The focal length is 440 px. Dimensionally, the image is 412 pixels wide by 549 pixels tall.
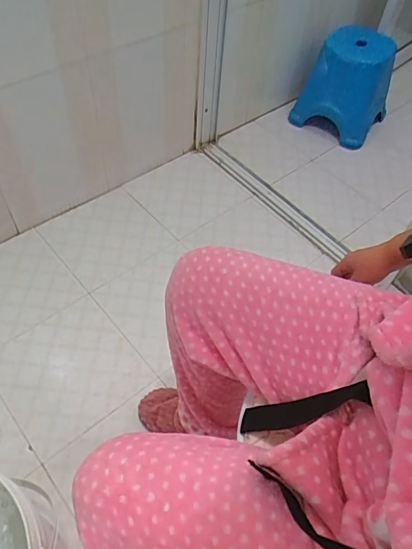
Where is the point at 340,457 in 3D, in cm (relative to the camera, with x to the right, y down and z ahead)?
(12.2, 16.7, 40.1)

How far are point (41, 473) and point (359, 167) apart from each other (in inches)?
53.13

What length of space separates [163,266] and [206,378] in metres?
0.617

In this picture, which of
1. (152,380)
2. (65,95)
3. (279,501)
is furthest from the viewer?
(65,95)

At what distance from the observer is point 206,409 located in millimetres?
740

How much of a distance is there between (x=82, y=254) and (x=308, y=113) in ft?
3.186

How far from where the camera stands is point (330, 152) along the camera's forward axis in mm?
1576

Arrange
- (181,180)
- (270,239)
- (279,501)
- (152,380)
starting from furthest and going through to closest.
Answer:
(181,180)
(270,239)
(152,380)
(279,501)

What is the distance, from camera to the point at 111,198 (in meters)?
1.386

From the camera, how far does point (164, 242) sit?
1296 mm

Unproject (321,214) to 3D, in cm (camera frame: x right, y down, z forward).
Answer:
(37.1, -19.4, 141.1)

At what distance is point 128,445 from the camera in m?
0.442

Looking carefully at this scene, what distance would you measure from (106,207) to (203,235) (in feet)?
1.029

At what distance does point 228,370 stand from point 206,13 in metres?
1.101

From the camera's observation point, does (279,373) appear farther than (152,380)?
No

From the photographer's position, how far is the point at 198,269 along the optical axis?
1.879 ft

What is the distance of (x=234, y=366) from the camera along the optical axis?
0.562 metres

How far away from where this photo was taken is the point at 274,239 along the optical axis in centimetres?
133.9

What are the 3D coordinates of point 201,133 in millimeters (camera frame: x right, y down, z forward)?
(-16, -496, 1544)

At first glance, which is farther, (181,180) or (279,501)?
(181,180)

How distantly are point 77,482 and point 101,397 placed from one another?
0.588 metres

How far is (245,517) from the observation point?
1.276 ft

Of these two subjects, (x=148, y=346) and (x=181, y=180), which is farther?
(x=181, y=180)
